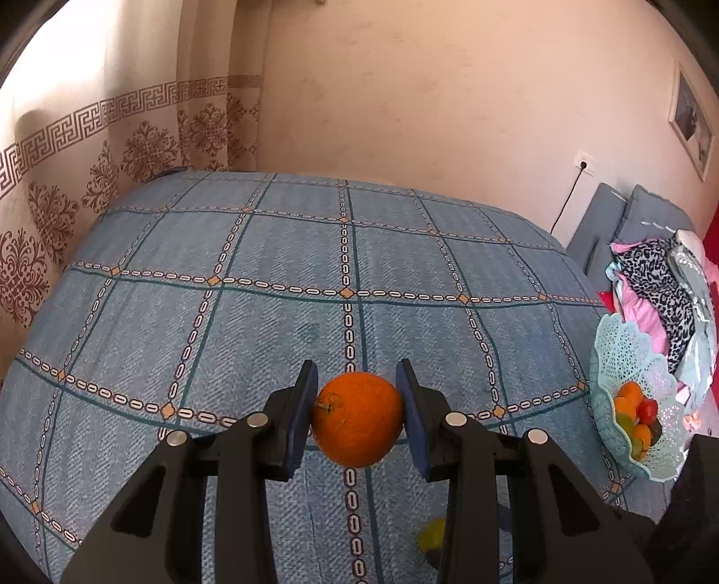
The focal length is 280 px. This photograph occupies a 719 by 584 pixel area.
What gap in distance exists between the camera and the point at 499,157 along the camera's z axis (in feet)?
3.20

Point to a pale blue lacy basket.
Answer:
[629,341]

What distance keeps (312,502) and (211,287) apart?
0.643 feet

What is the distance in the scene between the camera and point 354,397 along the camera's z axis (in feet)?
0.31

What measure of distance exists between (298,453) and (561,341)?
1.037ft

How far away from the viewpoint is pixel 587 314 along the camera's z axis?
301 mm

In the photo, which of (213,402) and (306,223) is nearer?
(213,402)

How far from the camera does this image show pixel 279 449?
69 mm

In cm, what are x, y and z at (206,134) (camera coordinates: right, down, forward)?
(-38.0, -41.2, 53.7)

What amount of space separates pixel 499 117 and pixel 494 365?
111.7cm

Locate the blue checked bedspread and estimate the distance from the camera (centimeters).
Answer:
(269, 314), 22.4 centimeters

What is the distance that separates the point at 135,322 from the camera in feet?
0.60

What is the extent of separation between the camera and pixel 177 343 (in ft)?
0.60

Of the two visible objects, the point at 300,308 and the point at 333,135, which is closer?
the point at 300,308

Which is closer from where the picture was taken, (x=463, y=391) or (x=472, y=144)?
(x=463, y=391)

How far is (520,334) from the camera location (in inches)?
10.12

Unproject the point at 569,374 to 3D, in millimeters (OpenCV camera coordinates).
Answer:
(231, 85, 226)

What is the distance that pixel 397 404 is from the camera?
9.9 centimetres

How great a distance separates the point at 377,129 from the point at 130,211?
0.92 metres
